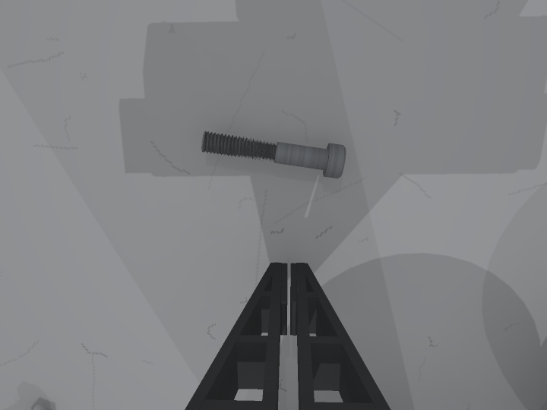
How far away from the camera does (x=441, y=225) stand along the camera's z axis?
5.22 inches

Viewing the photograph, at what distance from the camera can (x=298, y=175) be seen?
0.129 metres

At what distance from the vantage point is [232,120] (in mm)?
125

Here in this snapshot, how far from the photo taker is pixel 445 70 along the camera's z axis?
0.120 meters

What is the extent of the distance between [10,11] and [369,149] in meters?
0.103

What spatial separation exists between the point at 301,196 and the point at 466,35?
0.061 metres

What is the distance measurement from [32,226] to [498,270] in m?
0.142

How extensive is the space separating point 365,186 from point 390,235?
0.017 meters

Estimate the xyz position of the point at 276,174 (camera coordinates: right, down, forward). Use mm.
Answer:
(1, -9, 129)

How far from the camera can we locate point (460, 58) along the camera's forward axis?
11.9 centimetres

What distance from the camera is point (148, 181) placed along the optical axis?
0.130 meters

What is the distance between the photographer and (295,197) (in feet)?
0.429

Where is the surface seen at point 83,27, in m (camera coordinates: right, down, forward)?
(-0.050, -0.047, 0.118)

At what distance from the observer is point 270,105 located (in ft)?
0.405
